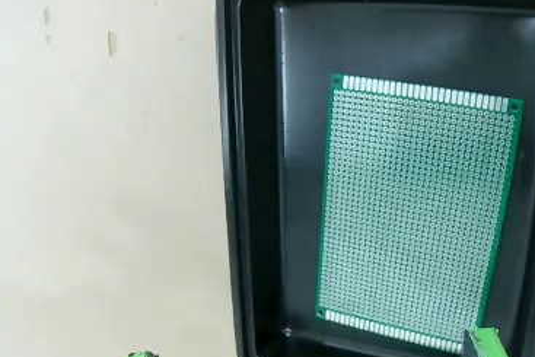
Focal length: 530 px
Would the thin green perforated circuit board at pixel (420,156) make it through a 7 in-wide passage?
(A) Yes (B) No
A
